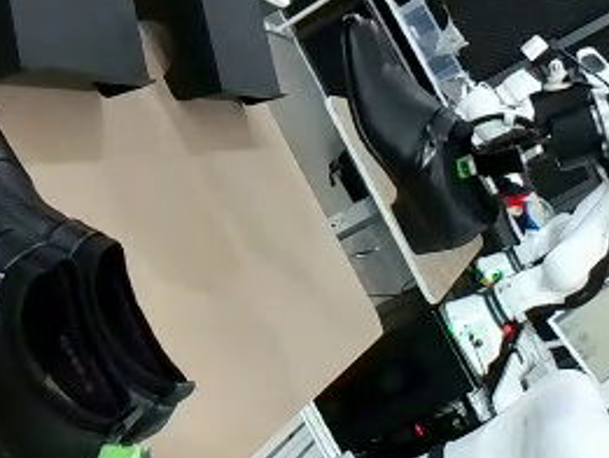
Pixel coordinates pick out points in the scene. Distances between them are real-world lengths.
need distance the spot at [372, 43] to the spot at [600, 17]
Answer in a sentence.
The segment joining the spot at [372, 43] and the spot at [600, 17] has a length of 399.7 centimetres.

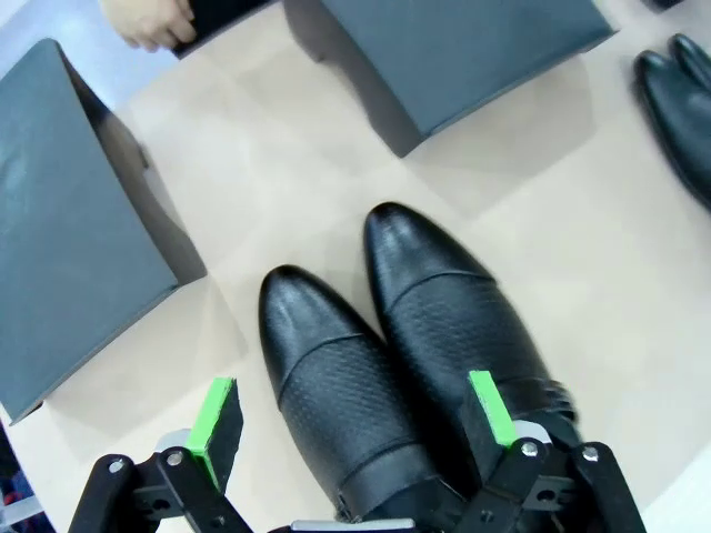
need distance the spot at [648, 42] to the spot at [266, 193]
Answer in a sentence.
The segment joining the spot at [648, 42] and the spot at [266, 193] has a length of 43.3 centimetres.

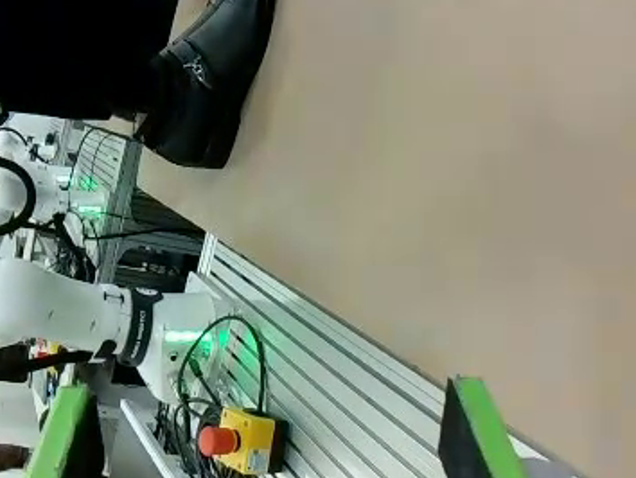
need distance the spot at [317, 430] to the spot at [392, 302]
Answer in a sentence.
The segment joining the spot at [317, 430] and the spot at [392, 302] has a length of 35.3 centimetres.

